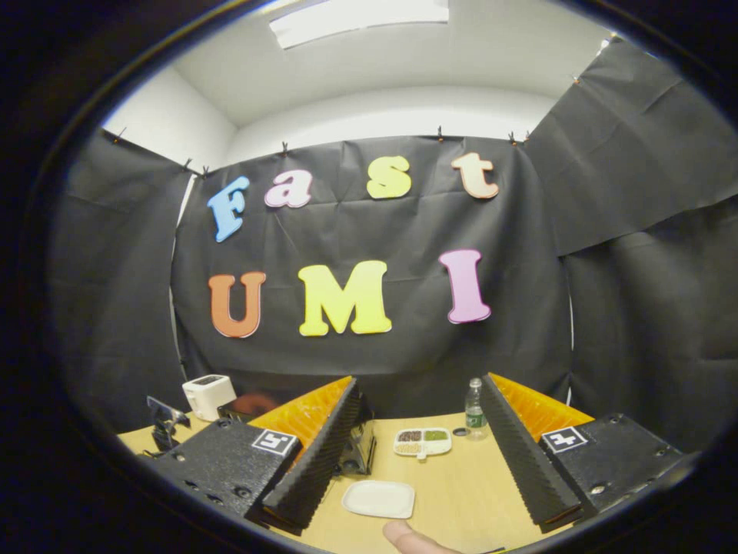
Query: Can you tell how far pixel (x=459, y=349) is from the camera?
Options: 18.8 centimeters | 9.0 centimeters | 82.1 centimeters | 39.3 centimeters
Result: 82.1 centimeters
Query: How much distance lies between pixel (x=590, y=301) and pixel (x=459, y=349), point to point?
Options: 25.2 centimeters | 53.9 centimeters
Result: 53.9 centimeters
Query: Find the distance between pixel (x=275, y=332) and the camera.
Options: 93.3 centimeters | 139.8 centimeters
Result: 93.3 centimeters
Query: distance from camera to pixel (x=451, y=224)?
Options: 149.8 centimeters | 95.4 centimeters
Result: 95.4 centimeters
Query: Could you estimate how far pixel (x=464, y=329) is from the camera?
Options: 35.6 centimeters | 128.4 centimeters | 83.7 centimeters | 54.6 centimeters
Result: 83.7 centimeters
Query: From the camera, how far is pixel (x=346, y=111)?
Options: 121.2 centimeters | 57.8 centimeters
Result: 121.2 centimeters
